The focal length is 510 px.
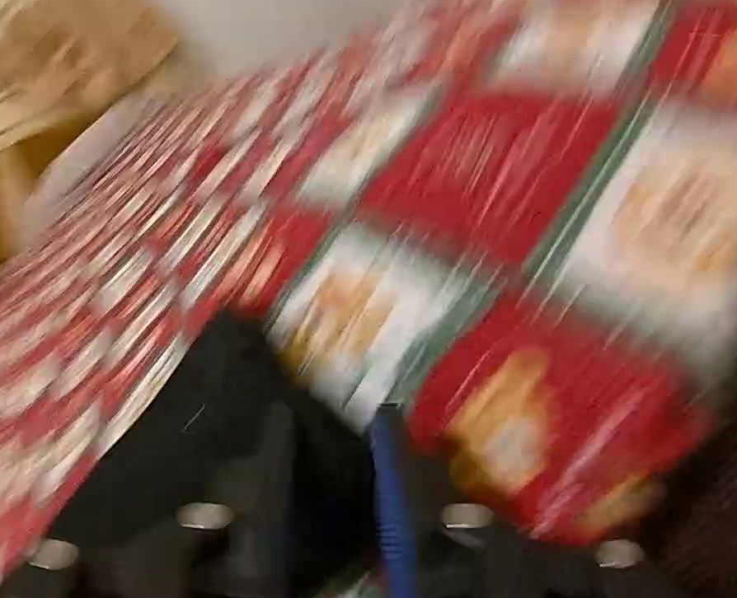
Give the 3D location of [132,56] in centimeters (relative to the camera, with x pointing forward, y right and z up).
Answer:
(156.3, -85.2, 89.0)

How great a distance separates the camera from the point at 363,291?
7.46 inches

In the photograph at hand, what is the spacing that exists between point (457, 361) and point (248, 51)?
2.013m

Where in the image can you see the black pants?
[192,427]

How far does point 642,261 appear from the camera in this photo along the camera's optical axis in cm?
12.6

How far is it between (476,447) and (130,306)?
1.578 feet

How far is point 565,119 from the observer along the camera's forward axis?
18.2cm

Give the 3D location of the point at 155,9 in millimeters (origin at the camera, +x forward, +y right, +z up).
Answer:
(1559, -782, 1087)

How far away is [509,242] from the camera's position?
0.526ft

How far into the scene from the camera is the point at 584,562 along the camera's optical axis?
0.065 m

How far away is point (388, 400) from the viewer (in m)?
0.150

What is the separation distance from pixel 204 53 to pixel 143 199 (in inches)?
49.24

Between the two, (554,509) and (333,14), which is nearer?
(554,509)

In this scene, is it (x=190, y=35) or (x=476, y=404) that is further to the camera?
(x=190, y=35)

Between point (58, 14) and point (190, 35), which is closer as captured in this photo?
point (58, 14)

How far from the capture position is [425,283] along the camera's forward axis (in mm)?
172

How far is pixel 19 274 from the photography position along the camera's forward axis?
123.1cm

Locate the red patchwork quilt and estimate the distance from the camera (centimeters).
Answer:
[530, 179], 17.3 centimeters

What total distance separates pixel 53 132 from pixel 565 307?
1903mm
